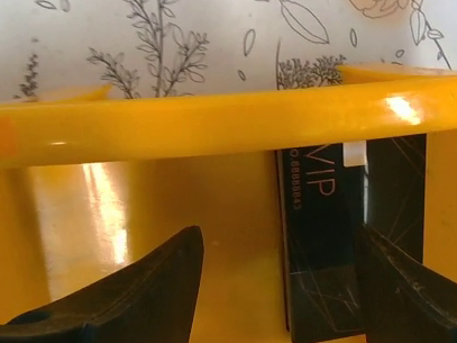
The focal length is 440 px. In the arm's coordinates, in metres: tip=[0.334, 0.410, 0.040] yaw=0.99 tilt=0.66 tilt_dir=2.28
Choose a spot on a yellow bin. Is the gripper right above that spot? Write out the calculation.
Yellow bin: pixel (47, 193)
Where the gripper would land: (267, 221)
Gap right in the image: about -0.076 m
Gap up in the image: about 0.015 m
Image right, in the arm's axes = (cos(yaw), sin(yaw)) = (cos(0.99), sin(0.99)) = (0.549, 0.836)
Image up, in the arm's axes = (-sin(yaw), cos(yaw)) = (-0.836, 0.549)
Move = gap right * image right + gap up * image up = -0.076 * (0.549, 0.836) + 0.015 * (-0.836, 0.549) = (-0.054, -0.055) m
Target = tip + move = (0.334, 0.410) + (-0.054, -0.055) = (0.280, 0.355) m
Length of the move = sqrt((-0.054)^2 + (-0.055)^2) = 0.077 m
Lined up (within 0.02 m)? 0.077 >= 0.02, so no
